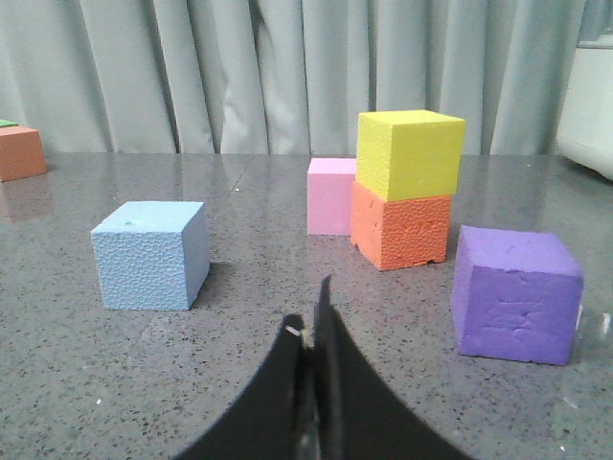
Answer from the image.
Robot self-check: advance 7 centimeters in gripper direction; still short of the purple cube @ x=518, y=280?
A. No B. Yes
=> B
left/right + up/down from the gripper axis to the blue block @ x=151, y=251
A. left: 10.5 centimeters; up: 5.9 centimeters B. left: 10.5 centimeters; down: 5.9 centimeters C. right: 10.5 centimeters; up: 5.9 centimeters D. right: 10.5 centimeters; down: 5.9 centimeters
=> B
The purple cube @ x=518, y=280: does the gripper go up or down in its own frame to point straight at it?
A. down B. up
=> A
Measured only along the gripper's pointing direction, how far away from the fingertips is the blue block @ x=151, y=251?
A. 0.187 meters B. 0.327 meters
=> A
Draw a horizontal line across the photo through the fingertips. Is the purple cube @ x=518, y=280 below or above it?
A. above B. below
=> A
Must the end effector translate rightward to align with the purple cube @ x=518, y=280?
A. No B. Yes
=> B
